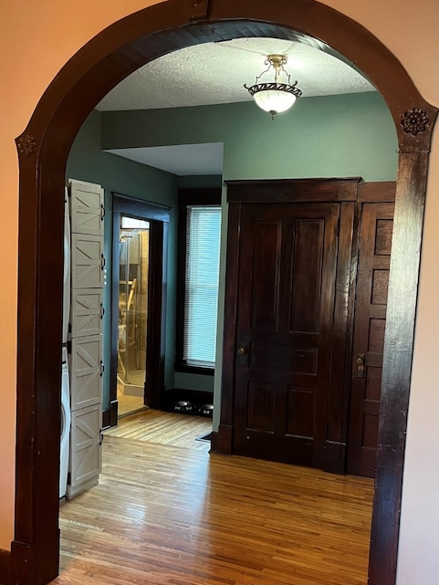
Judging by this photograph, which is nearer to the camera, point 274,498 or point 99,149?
point 274,498

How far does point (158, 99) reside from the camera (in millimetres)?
4651

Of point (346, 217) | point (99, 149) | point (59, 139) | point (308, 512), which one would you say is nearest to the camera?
point (59, 139)

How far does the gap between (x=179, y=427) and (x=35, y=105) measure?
3711 mm

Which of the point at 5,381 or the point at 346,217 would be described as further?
the point at 346,217

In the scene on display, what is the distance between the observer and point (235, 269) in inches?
181

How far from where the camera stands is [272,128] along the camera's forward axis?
14.7ft

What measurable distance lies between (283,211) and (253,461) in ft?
6.82

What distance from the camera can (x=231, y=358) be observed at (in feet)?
15.2

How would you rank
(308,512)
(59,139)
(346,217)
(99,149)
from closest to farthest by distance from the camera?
(59,139) < (308,512) < (346,217) < (99,149)

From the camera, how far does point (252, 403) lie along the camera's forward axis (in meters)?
4.57

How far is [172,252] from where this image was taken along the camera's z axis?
644cm

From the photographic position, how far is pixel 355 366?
4.17 m

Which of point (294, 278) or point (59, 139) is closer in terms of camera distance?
point (59, 139)

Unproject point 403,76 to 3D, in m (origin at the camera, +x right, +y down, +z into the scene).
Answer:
(0.62, -0.72, 1.85)

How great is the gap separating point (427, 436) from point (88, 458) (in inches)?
104

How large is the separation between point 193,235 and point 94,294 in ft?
9.27

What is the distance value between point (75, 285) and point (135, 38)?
1746mm

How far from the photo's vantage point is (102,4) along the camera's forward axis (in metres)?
2.39

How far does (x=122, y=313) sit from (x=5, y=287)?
4.57 meters

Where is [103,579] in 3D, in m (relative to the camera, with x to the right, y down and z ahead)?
(-0.58, 1.43, 2.67)

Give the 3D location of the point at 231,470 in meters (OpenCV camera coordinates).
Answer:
(0.09, 1.41, 4.26)

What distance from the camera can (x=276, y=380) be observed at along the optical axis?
4.48 metres
